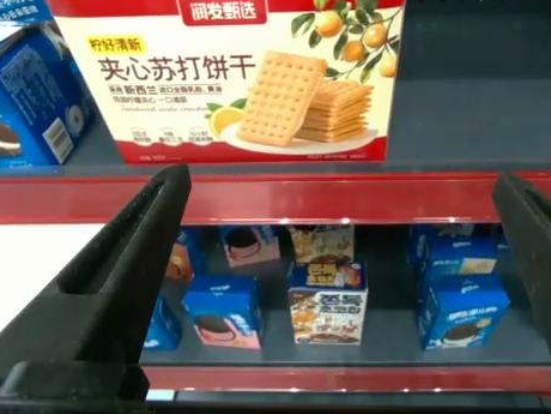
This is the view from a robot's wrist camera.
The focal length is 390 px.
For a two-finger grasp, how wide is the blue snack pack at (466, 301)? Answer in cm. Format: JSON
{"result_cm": 12.3}
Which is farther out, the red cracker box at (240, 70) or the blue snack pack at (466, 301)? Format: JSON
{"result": "blue snack pack"}
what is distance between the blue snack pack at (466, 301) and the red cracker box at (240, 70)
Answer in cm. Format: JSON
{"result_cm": 44.3}
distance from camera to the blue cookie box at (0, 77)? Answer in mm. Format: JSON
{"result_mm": 258}
